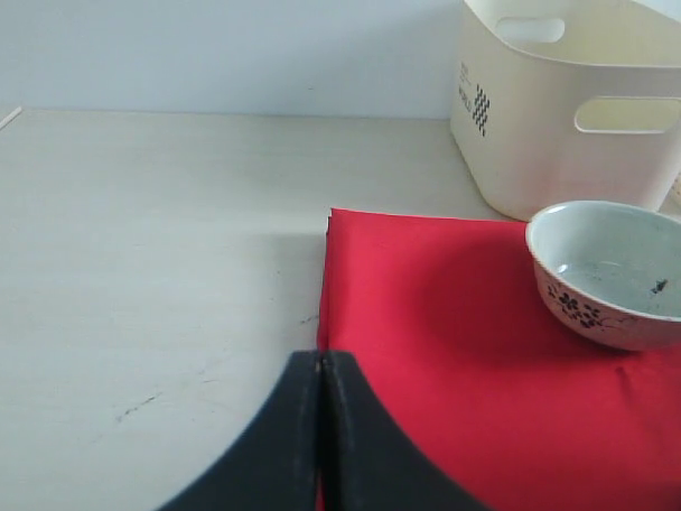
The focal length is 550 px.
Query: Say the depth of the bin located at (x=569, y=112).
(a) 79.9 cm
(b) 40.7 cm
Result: b
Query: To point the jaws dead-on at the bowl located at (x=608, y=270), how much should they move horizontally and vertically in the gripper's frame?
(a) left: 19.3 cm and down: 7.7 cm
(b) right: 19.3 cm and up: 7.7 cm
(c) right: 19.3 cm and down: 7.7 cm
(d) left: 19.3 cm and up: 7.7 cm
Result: c
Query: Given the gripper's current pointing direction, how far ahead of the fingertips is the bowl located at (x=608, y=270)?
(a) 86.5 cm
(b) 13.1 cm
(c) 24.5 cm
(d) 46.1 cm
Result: c
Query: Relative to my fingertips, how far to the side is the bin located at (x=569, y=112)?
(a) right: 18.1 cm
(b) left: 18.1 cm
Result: a
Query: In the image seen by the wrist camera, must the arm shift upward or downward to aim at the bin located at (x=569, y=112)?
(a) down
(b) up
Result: b
